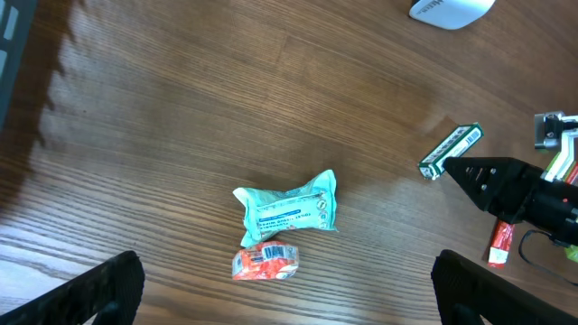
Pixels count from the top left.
Operator: Could you tell me how long the orange packet seen at (x=267, y=261) is in the real world?
Robot: 2.9 inches
Operator: How broad is the orange packet seen at (x=267, y=261)?
Robot: 1.6 inches
Operator: Distance, the teal packet seen at (x=300, y=208) to the orange packet seen at (x=267, y=261)?
Robot: 2.8 inches
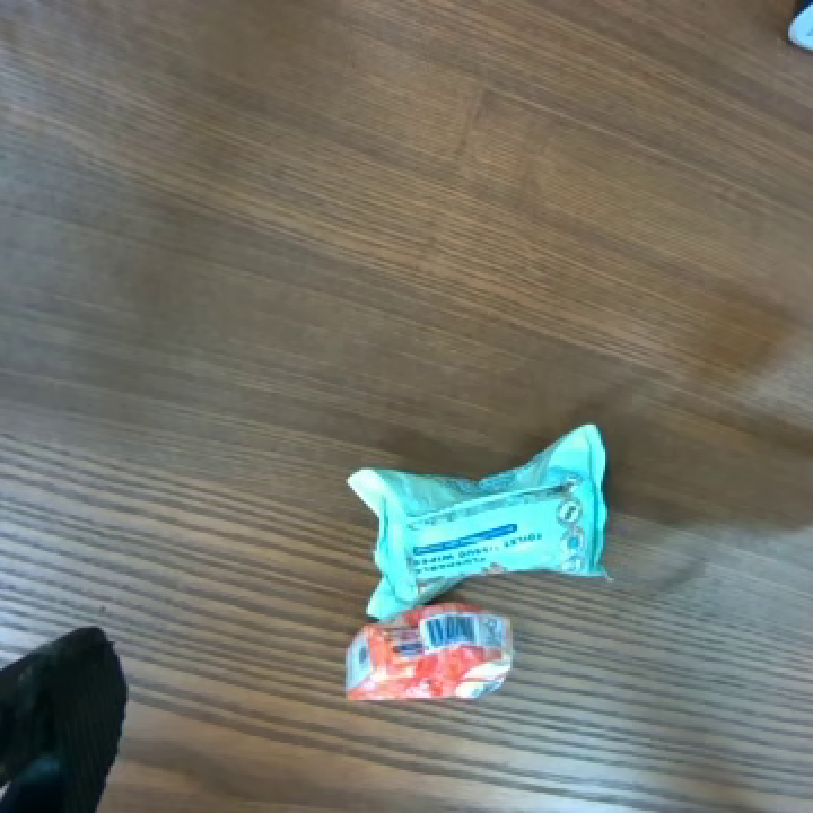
Operator: Distance, the teal packet seen at (x=516, y=520) to the orange packet seen at (x=434, y=653)?
Robot: 2.8 inches
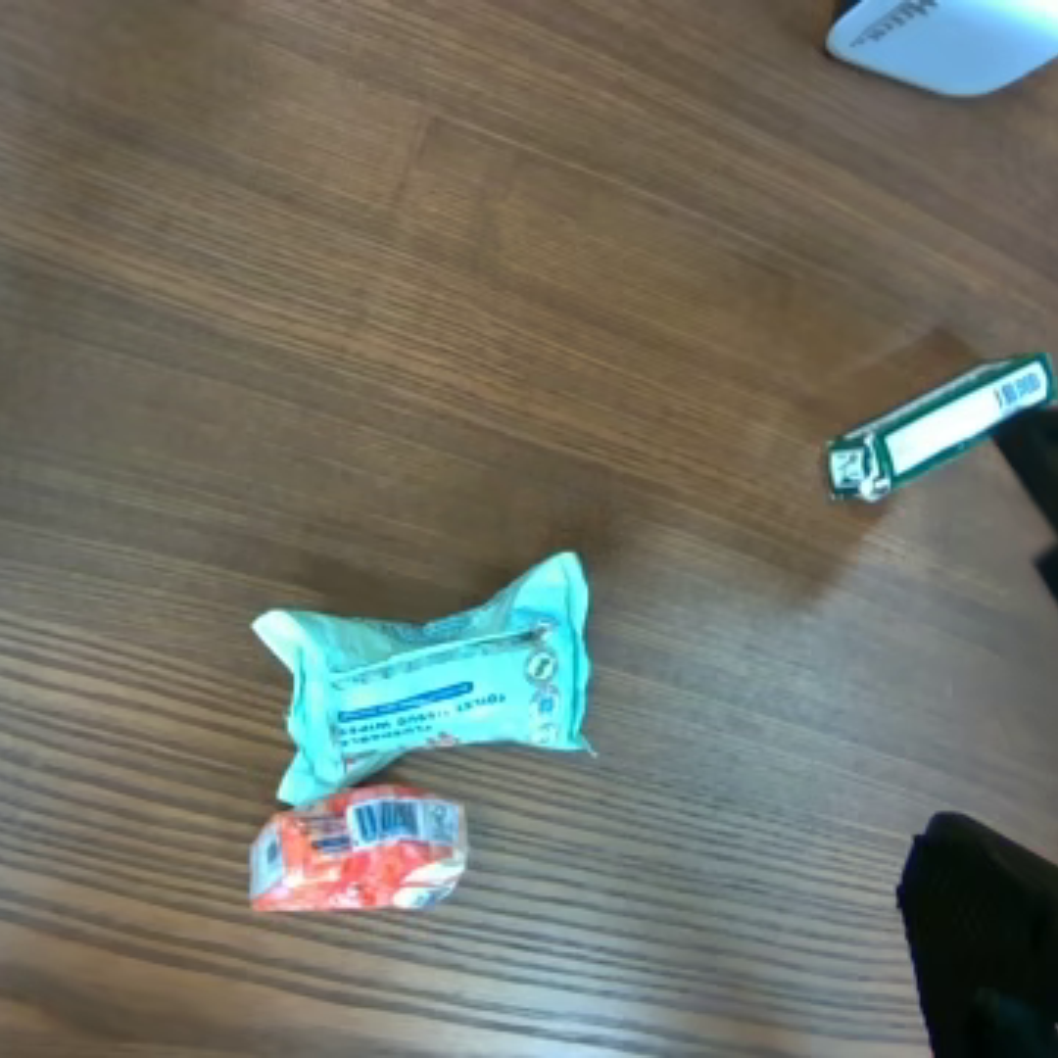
Operator: Distance, the teal packet seen at (x=471, y=677) to the orange packet seen at (x=365, y=850)?
Robot: 2.8 inches
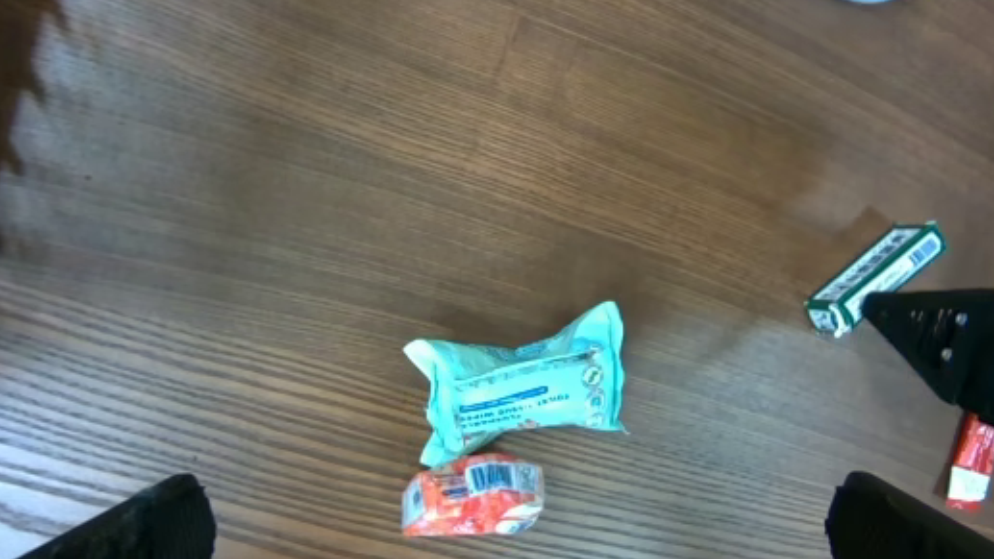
Operator: Distance, the orange packet seen at (x=477, y=496) to the teal packet seen at (x=546, y=383)?
Robot: 2.8 inches
